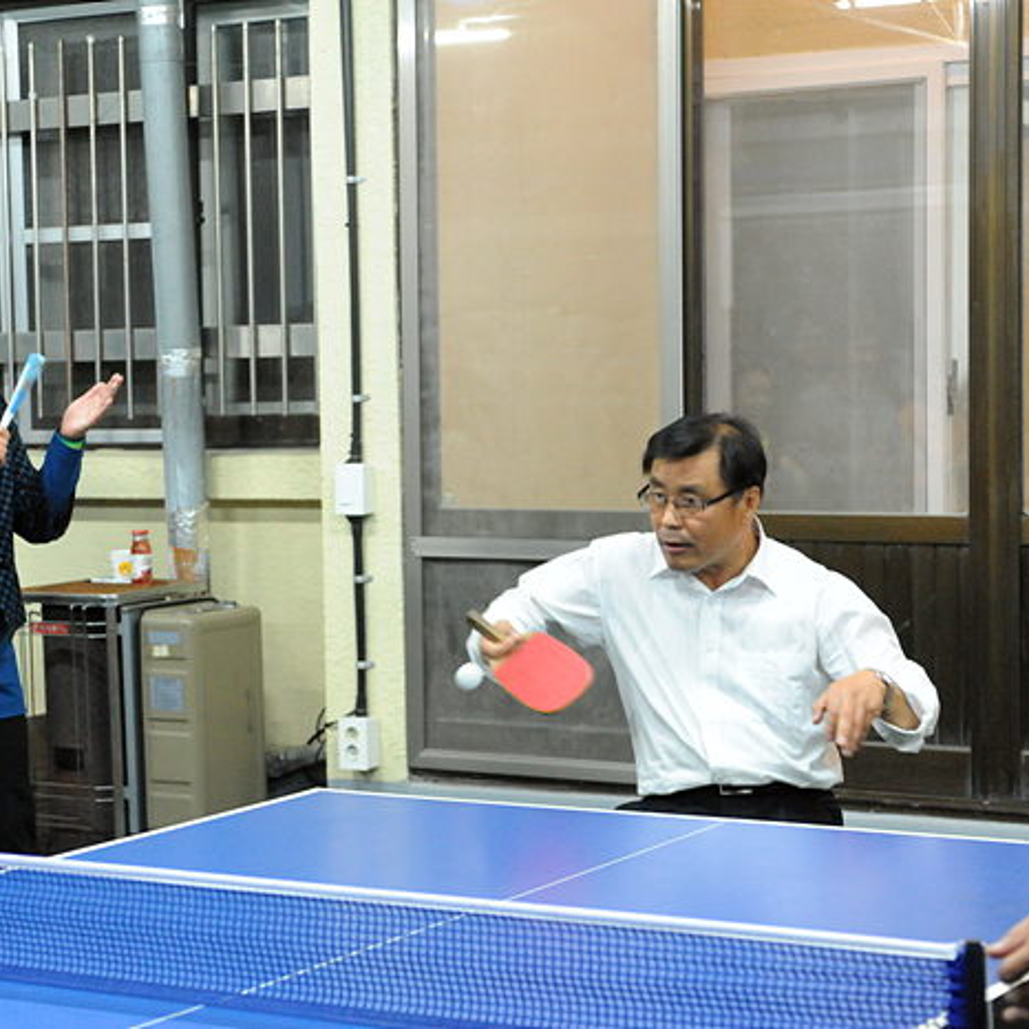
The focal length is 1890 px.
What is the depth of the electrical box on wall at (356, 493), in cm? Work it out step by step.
Opposite edges: (354, 462), (354, 517)
Real size ≈ 16.7 cm
Apparent size = 517 − 462 = 55 px
Distance from the camera = focal length × real size ÷ apparent size = 1890 × 16.7 ÷ 55 = 573.9 cm
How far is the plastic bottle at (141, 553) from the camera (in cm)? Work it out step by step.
Opposite edges: (139, 529), (141, 583)
Real size ≈ 17.5 cm
Apparent size = √((141 − 139)² + (583 − 529)²) = 54 px
Distance from the camera = focal length × real size ÷ apparent size = 1890 × 17.5 ÷ 54 = 612.5 cm
